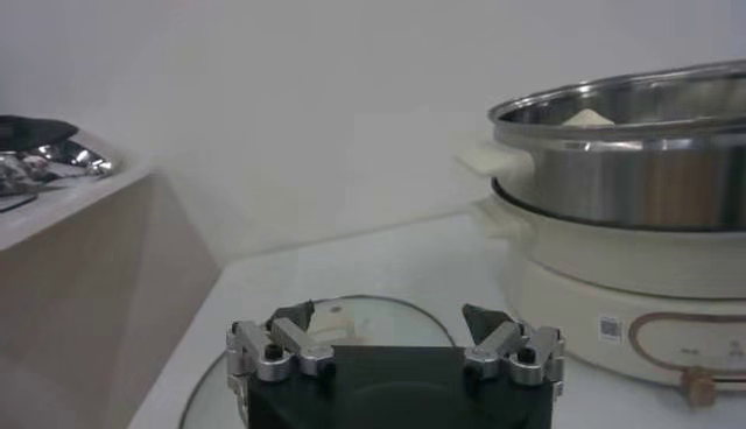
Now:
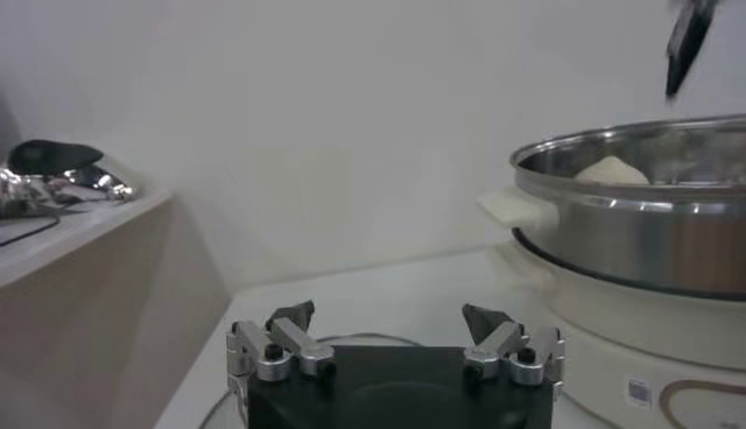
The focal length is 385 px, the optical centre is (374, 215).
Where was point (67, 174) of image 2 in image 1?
[41, 150]
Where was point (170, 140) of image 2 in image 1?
[147, 112]
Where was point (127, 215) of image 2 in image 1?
[107, 189]
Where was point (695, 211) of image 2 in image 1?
[664, 148]
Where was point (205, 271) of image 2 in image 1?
[192, 245]
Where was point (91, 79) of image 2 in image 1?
[58, 50]
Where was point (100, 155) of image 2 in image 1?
[75, 130]
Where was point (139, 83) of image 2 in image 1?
[109, 53]
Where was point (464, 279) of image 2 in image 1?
[449, 240]
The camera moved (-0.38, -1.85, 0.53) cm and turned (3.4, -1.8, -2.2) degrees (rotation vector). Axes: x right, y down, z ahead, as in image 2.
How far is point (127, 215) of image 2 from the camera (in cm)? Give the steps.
Match in image 1: (107, 189)
Lens distortion: small
With the camera's turn undone = (107, 189) rotated by (-3.4, 1.8, 2.2) degrees = (126, 202)
Parallax in y = 202 - 215 = -13 px
Pixels from centre = 202 - 215 = -13 px
Depth = (focal length × move down - pixels from centre × move ahead) / parallax = (385 × (-1.85) - (-13) × 0.53) / (-13) = (-712.25 - (-6.89)) / (-13) = -705.36 / (-13) = 54.3 cm
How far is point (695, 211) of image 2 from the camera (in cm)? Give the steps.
Match in image 1: (664, 148)
Lens distortion: small
With the camera's turn undone = (664, 148) rotated by (-3.4, 1.8, 2.2) degrees = (683, 182)
Parallax in y = 182 - 211 = -29 px
Pixels from centre = 182 - 215 = -33 px
Depth = (focal length × move down - pixels from centre × move ahead) / parallax = (385 × (-1.85) - (-33) × 0.53) / (-29) = (-712.25 - (-17.49)) / (-29) = -694.76 / (-29) = 24.0 cm
